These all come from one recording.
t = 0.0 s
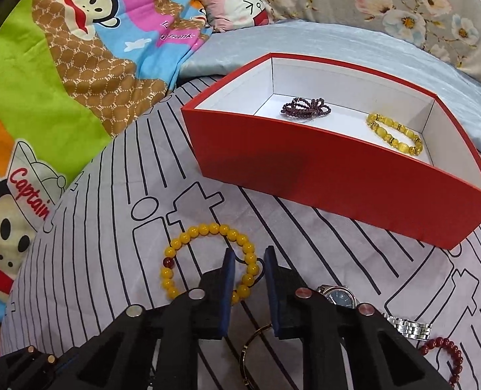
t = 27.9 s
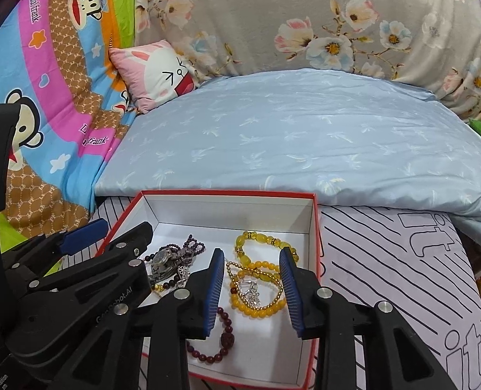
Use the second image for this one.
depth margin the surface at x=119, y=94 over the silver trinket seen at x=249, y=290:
43.7 centimeters
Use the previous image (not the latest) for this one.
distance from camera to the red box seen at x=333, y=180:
11.4 centimeters
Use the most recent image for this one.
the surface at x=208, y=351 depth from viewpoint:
15.3 centimeters
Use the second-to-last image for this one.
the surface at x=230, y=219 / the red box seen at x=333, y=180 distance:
7.5 centimeters
